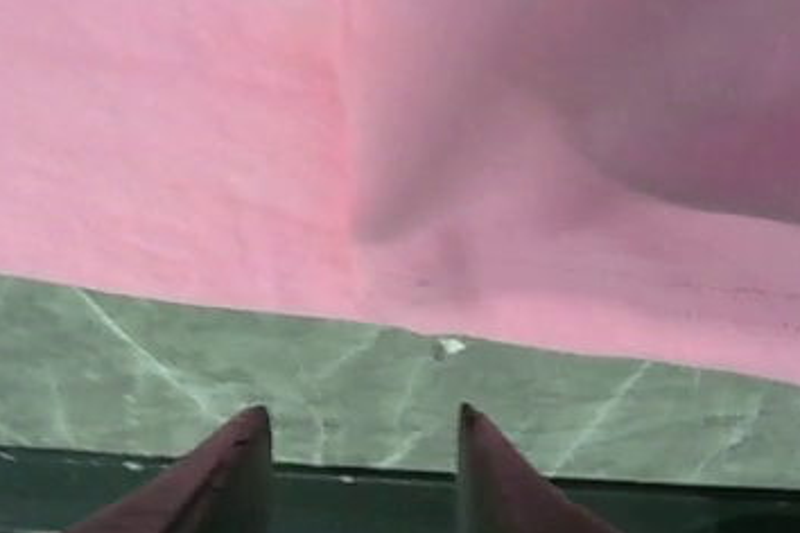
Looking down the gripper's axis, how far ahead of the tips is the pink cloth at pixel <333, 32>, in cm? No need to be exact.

5

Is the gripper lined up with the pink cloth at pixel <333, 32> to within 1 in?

no

